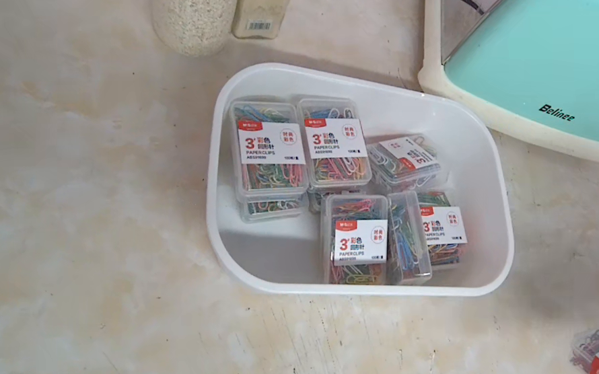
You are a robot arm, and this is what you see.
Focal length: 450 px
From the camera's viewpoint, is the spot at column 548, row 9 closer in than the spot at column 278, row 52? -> Yes.
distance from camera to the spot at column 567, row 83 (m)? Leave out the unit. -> 0.396
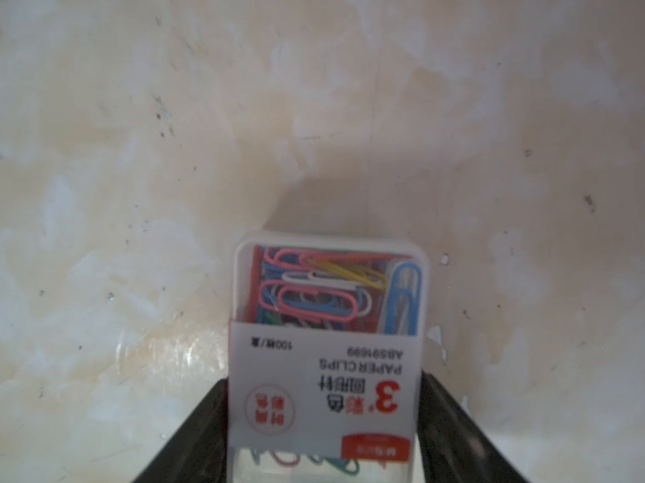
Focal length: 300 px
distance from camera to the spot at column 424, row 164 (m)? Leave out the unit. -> 0.097
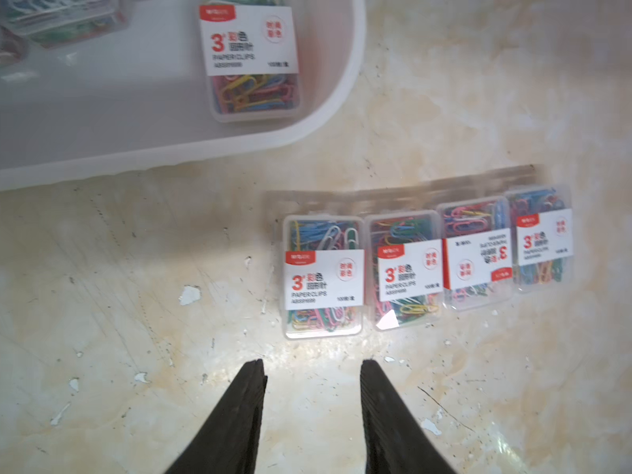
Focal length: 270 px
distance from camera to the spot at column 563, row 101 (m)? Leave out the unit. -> 0.218
